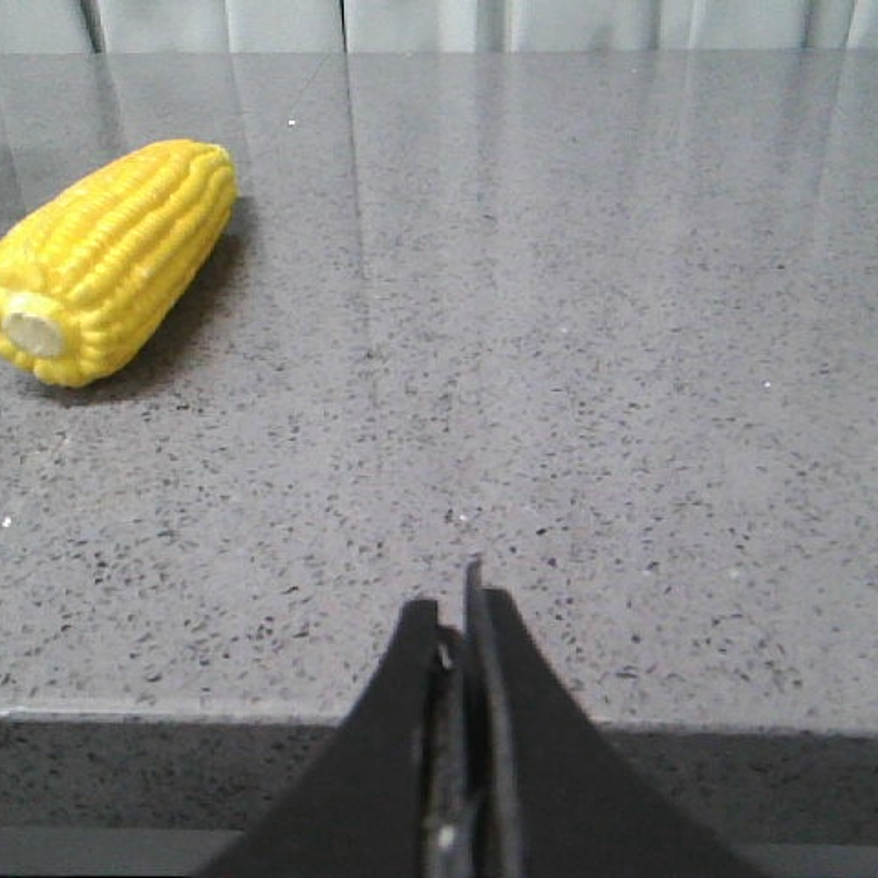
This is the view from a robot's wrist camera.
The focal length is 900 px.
How should the jaws travel relative to themselves to get to the bright yellow corn cob? Measure in centimeters. No need to be exact. -> 11 to the left; 2 up; 16 forward
